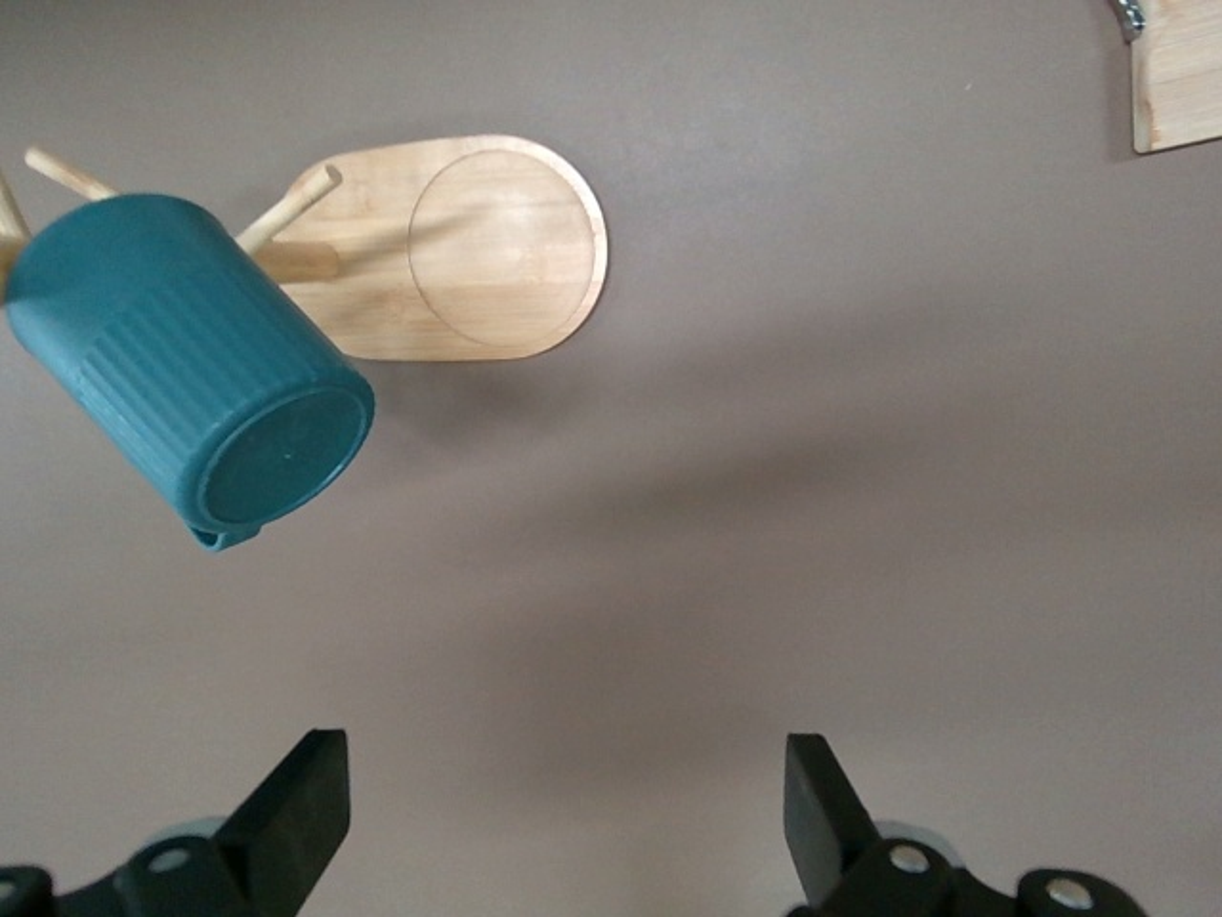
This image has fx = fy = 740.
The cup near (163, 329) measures 7.7 centimetres across.
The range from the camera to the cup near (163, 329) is 24.4 centimetres.
